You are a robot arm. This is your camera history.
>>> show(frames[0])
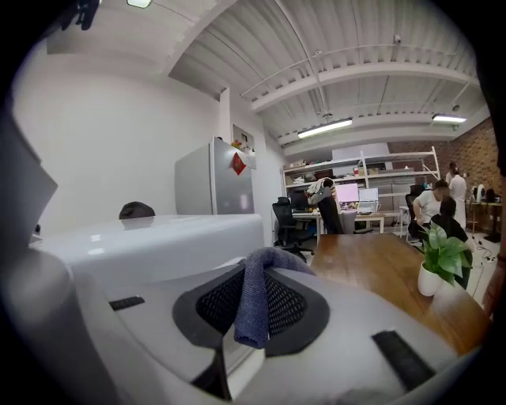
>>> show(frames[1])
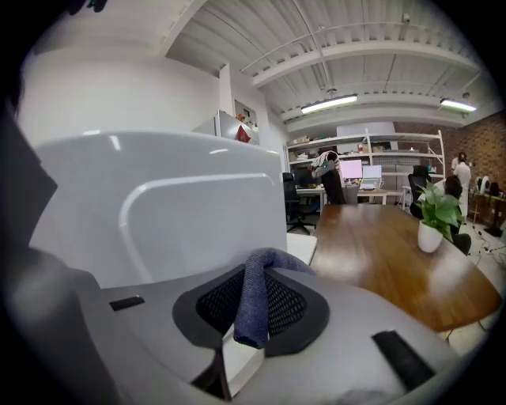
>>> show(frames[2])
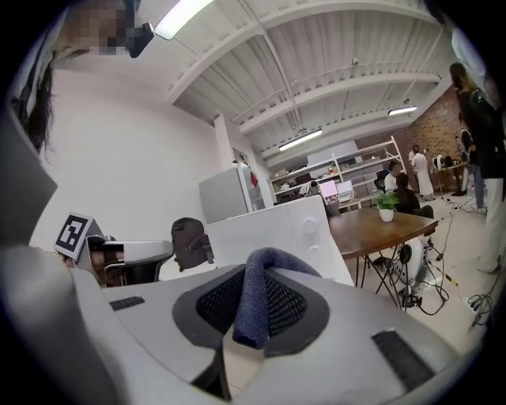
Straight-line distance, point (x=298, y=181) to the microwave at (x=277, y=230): 4.47 m.
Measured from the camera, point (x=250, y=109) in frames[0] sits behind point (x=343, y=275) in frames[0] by 1.46 m.
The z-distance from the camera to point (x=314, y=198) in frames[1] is 2.59 m.
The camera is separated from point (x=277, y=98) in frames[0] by 1.57 m.
